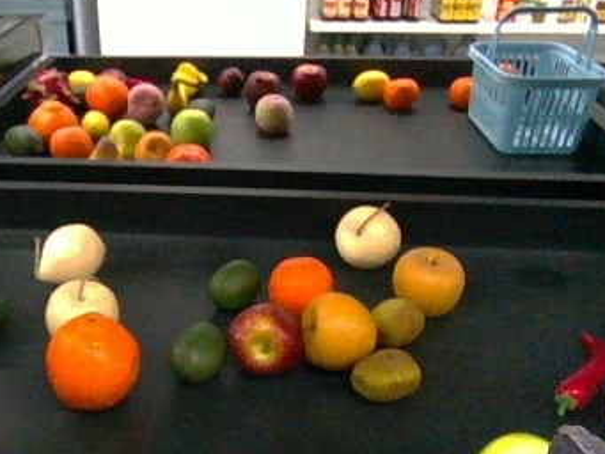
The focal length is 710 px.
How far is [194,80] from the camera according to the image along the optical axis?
1.919 metres

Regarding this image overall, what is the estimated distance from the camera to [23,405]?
0.702m

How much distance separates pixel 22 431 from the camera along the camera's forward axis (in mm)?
667

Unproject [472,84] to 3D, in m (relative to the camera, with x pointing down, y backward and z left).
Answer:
(-0.326, -1.742, -0.386)

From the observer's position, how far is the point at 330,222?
1.097 meters

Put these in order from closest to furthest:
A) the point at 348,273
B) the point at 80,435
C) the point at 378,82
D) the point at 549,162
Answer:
the point at 80,435, the point at 348,273, the point at 549,162, the point at 378,82

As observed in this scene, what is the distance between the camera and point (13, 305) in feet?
2.845

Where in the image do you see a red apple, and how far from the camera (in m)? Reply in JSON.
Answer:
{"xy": [265, 337], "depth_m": 0.760}

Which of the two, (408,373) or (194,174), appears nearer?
(408,373)

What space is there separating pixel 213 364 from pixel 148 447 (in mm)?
126

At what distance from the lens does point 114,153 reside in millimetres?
1240

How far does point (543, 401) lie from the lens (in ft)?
2.561

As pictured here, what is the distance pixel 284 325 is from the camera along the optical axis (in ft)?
2.541

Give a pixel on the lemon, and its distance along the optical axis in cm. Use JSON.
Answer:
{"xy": [339, 330], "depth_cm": 77.9}

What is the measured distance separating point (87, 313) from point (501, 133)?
42.07 inches

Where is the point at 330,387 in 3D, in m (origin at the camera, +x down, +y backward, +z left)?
(0.175, -0.771, -0.030)

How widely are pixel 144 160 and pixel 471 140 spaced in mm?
731

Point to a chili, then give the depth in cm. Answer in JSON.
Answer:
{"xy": [586, 375], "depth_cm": 79.5}

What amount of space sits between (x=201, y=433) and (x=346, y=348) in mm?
188

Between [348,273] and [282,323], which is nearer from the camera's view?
[282,323]
